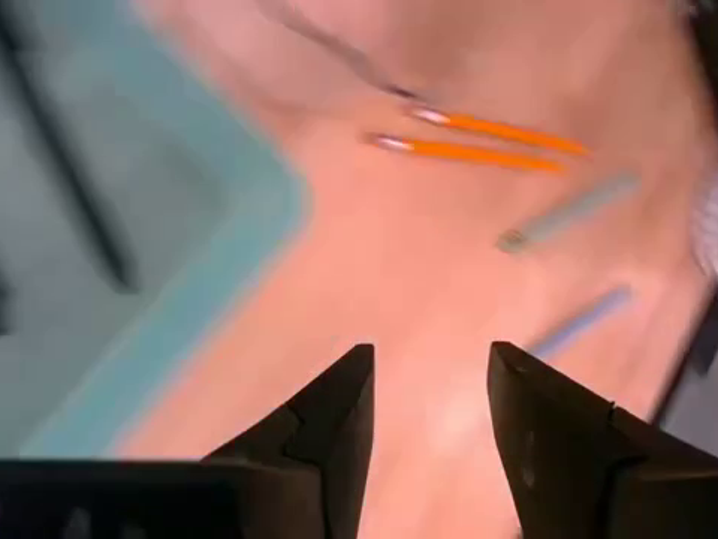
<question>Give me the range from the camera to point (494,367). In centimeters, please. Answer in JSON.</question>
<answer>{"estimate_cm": 9.1}</answer>
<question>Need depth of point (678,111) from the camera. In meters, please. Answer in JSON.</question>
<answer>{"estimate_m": 0.477}</answer>
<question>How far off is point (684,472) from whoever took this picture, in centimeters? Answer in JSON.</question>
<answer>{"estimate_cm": 4.6}</answer>
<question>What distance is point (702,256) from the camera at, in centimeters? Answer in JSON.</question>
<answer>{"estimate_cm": 49.9}</answer>
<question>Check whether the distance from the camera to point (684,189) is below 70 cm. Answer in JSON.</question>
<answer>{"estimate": true}</answer>
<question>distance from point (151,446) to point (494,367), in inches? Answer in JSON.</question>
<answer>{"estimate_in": 8.1}</answer>
